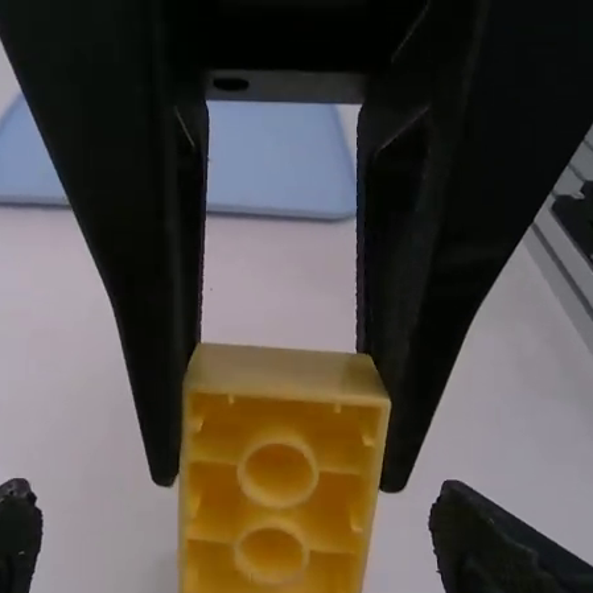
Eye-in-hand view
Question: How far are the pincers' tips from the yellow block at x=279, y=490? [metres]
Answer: 0.015 m

